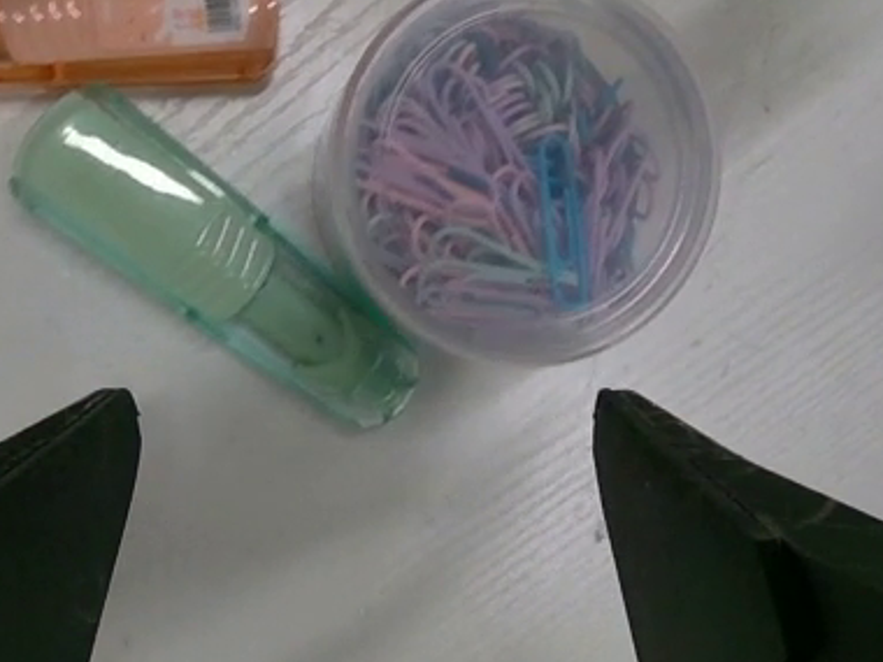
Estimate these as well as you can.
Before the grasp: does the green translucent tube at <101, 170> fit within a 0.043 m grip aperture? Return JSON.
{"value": true}
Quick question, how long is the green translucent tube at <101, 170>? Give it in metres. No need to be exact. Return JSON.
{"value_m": 0.09}
